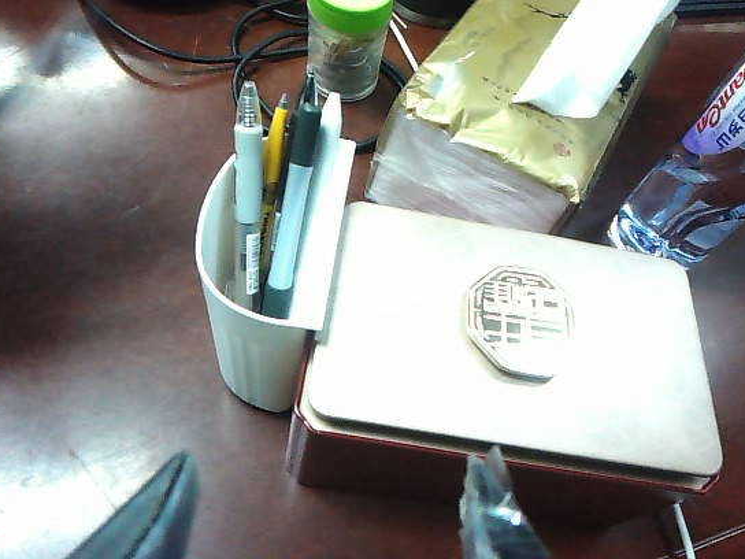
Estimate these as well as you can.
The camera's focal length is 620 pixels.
<question>Quick check: fingertips to the white ribbed pen holder near [255, 318], along the approach axis, how far?</question>
<answer>roughly 10.4 cm</answer>
<question>Is 40 cm more than the distance from the fingertips to the green-lidded jar near [349, 22]? Return a boolean.</question>
<answer>true</answer>
<question>Please report the left/right offset of the white ribbed pen holder near [255, 318] from the gripper.</question>
<answer>left by 3.8 cm</answer>
<question>From the wrist camera view, how far is the dark red box near [515, 361] from the fingertips?</question>
<answer>roughly 14.4 cm</answer>
